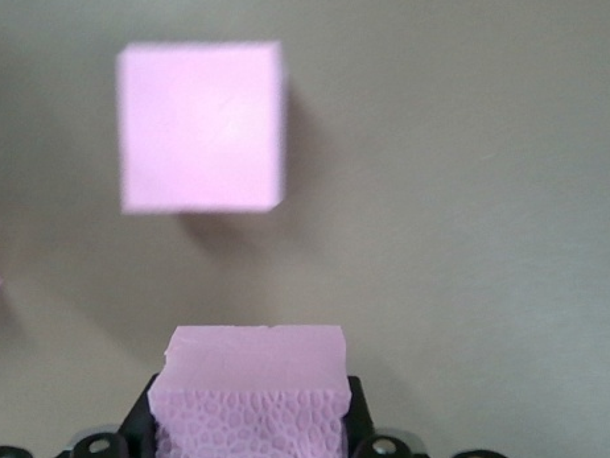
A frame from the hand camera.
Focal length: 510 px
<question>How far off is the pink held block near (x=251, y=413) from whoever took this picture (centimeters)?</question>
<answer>Around 13.8 cm.</answer>
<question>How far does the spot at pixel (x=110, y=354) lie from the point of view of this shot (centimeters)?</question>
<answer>26.7 cm.</answer>
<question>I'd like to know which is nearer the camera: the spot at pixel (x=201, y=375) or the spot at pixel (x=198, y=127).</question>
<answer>That's the spot at pixel (x=201, y=375).</answer>
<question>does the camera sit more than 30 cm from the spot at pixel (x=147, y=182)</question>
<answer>No</answer>
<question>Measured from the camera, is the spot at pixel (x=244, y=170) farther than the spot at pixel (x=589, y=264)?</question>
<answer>No</answer>
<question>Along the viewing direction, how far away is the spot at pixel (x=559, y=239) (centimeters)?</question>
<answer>It's about 25.5 cm away.</answer>
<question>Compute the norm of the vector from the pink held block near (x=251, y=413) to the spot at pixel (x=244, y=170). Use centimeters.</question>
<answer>The distance is about 9.2 cm.</answer>
